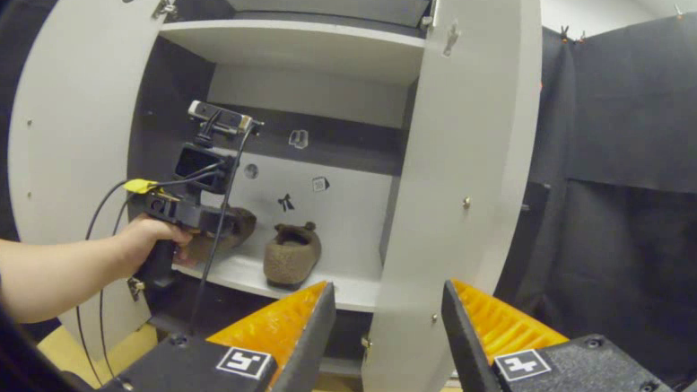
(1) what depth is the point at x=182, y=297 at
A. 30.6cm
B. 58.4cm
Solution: B. 58.4cm
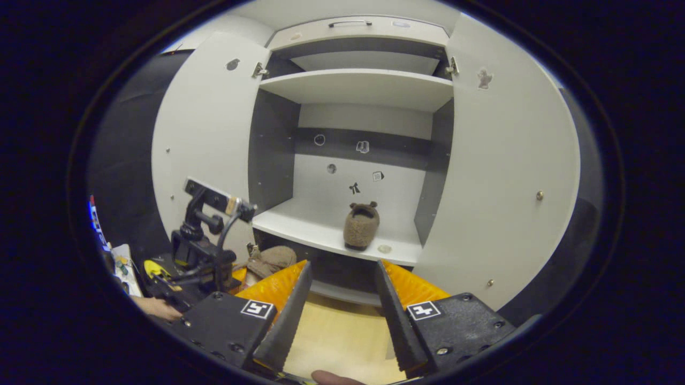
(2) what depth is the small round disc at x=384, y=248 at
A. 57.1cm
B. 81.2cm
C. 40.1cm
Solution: C. 40.1cm
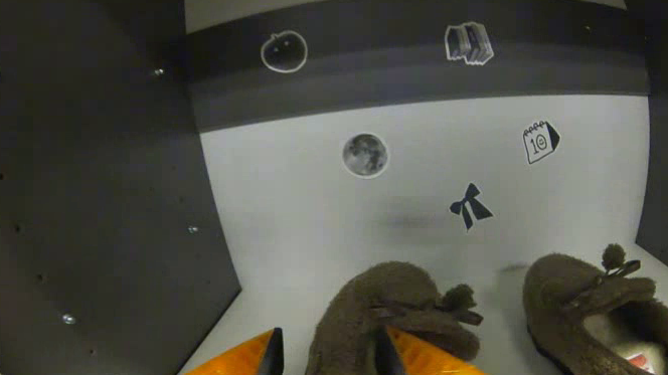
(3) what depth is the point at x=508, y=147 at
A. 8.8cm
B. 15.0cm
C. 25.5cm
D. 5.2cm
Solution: C. 25.5cm
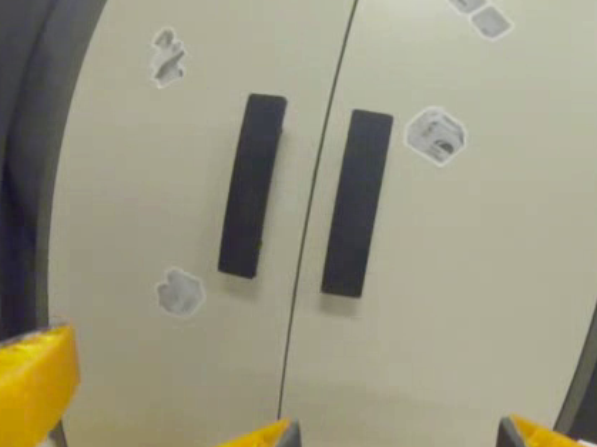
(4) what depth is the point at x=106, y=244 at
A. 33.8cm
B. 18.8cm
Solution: A. 33.8cm
